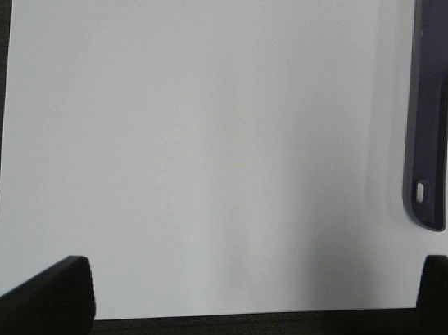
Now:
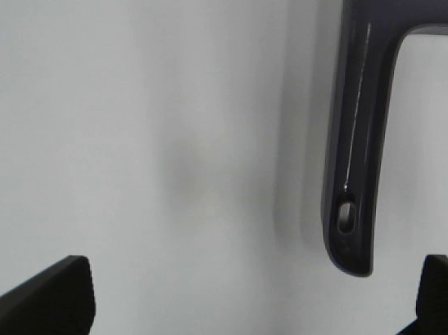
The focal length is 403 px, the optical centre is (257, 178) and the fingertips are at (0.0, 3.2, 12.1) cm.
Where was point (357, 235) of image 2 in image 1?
[431, 204]
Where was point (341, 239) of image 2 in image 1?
[420, 207]
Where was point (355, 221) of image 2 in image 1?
[429, 195]
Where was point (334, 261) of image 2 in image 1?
[415, 221]
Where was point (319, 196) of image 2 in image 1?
[400, 183]
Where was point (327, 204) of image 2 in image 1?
[408, 185]
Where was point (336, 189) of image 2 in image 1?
[414, 174]
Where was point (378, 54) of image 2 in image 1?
[439, 80]
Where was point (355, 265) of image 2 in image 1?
[431, 223]
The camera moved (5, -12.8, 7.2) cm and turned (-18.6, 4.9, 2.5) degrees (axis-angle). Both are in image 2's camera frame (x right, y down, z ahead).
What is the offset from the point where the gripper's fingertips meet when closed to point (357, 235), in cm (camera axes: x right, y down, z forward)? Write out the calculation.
Same point in image 1: (431, 204)
Lens distortion: small
Without the rotation = (431, 204) rotated by (18.6, -4.9, -2.5) degrees = (395, 65)
Parallax in y = 65 - 235 = -170 px
Pixels from centre = 65 - 178 = -113 px
Depth = (focal length * move down - pixels from centre * move ahead) / parallax = (403 * (-12.8) - (-113) * 7.2) / (-170) = (-5158.4 - (-813.6)) / (-170) = -4344.8 / (-170) = 25.6 cm
Right of the camera = (x - centre x) * depth / focal length = (357 - 257) * 25.6 / 403 = 6.4 cm
Down from the camera = (y - centre y) * depth / focal length = (235 - 178) * 25.6 / 403 = 3.6 cm
Offset = (right, down, depth) - fingertips = (6.4, 3.6, 25.6) - (0.0, 3.2, 12.1) = (6.4, 0.4, 13.5) cm
Between the fingers? no
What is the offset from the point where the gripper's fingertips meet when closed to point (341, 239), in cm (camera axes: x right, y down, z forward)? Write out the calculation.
Same point in image 1: (420, 207)
Lens distortion: small
Without the rotation = (420, 207) rotated by (18.6, -4.9, -2.5) degrees = (384, 68)
Parallax in y = 68 - 239 = -171 px
Pixels from centre = 68 - 178 = -110 px
Depth = (focal length * move down - pixels from centre * move ahead) / parallax = (403 * (-12.8) - (-110) * 7.2) / (-171) = (-5158.4 - (-792)) / (-171) = -4366.4 / (-171) = 25.5 cm
Right of the camera = (x - centre x) * depth / focal length = (341 - 257) * 25.5 / 403 = 5.3 cm
Down from the camera = (y - centre y) * depth / focal length = (239 - 178) * 25.5 / 403 = 3.9 cm
Offset = (right, down, depth) - fingertips = (5.3, 3.9, 25.5) - (0.0, 3.2, 12.1) = (5.3, 0.7, 13.4) cm
Between the fingers? no
